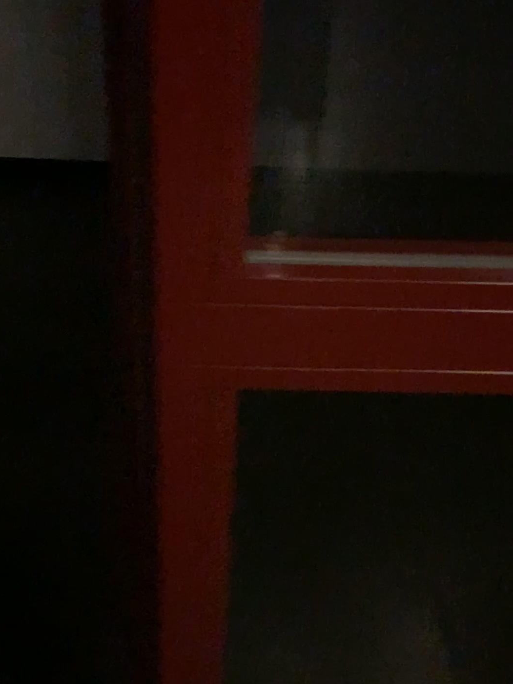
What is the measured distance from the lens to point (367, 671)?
1.50 metres

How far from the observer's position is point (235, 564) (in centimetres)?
170

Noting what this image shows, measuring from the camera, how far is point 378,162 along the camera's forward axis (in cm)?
328

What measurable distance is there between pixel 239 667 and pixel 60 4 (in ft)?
8.02

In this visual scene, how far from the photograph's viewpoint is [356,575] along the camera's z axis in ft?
5.51

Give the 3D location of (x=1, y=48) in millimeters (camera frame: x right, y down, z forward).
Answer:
(-994, -1144, 2958)

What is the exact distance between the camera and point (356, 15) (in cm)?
295

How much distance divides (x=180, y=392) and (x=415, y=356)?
16 cm

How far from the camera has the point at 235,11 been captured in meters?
0.40

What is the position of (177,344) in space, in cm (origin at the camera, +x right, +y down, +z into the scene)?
(-5, 0, 52)

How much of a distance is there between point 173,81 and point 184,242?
0.10 m

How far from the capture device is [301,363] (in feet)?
1.76

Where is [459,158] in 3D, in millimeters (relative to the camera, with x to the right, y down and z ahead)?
(859, -779, 3300)

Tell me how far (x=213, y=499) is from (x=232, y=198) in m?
0.25

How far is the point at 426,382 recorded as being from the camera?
0.55 metres

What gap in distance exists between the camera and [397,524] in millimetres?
1804
